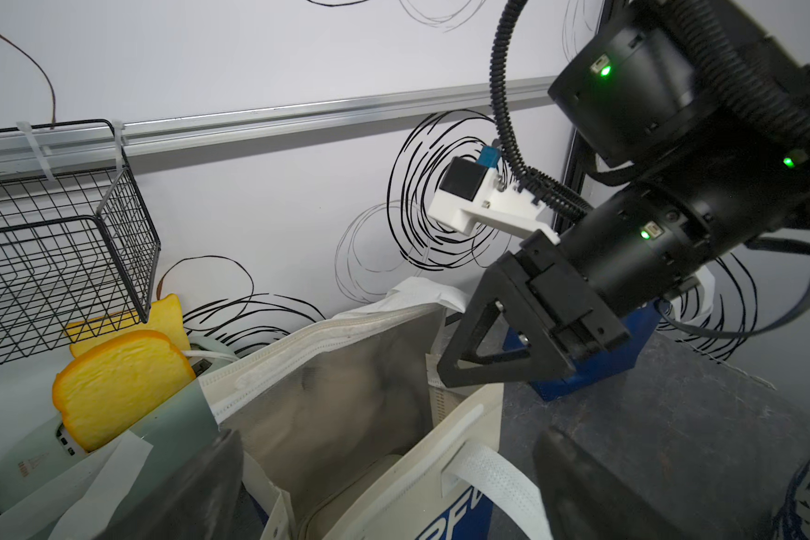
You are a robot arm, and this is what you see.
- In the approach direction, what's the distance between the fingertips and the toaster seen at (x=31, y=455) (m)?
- 0.127m
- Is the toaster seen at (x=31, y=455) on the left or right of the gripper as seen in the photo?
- Left
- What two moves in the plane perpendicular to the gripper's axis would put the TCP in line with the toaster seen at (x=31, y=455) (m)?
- 0.344m left, then 0.201m down
